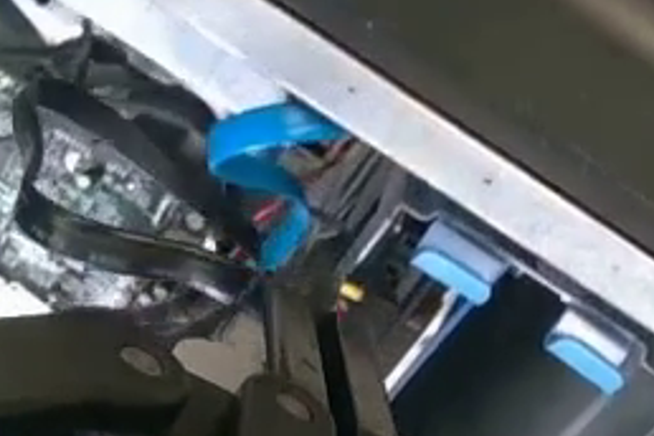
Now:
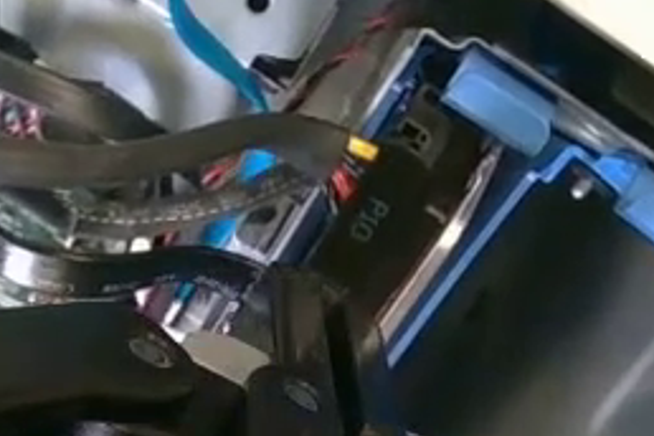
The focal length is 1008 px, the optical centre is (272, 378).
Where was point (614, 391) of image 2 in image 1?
[565, 433]
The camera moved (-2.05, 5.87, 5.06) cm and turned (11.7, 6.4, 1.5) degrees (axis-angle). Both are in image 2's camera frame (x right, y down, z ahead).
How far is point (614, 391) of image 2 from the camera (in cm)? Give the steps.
In image 1: (565, 433)
Lens distortion: small
With the camera's turn undone = (565, 433) rotated by (-11.7, -6.4, -1.5) degrees = (457, 634)
Disparity in y = 634 - 391 = 243 px
Pixels from centre = 634 - 378 = 256 px
Depth = (focal length * move down - pixels from centre * move ahead) / disparity = (1008 * 5.87 - 256 * 5.06) / 243 = (5916.96 - 1295.36) / 243 = 4621.6 / 243 = 19.0 cm
